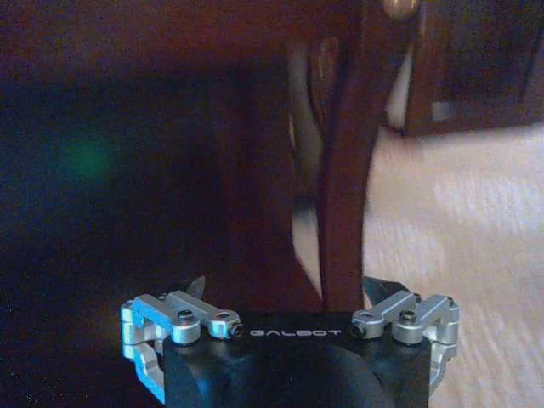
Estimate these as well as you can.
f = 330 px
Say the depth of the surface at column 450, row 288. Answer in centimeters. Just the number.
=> 84.2
